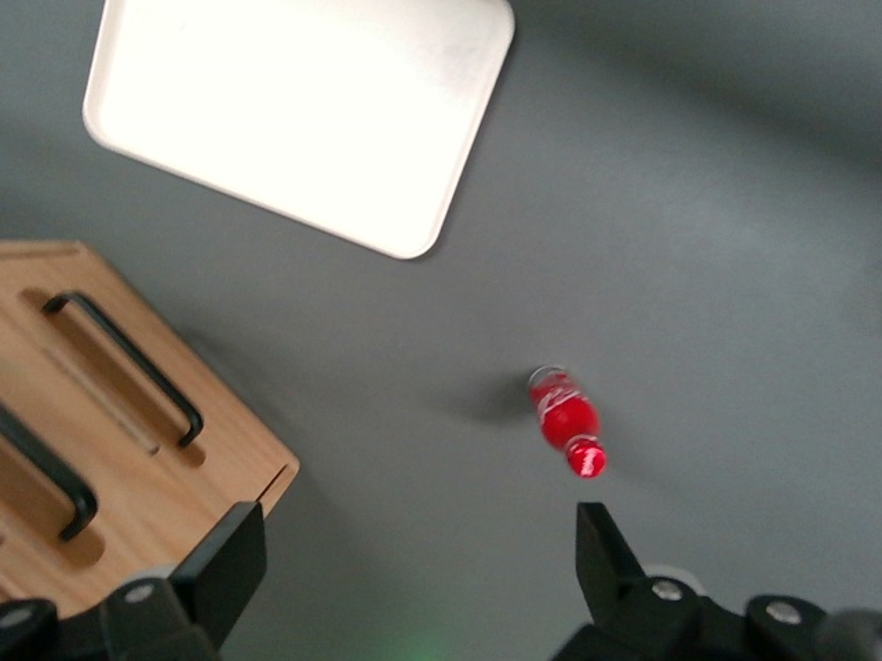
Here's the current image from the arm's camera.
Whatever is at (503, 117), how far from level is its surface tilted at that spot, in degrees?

0°.

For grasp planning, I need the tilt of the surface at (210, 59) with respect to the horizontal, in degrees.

0°.

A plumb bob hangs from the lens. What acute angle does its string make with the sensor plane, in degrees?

78°.

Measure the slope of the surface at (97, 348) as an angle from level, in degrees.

89°.

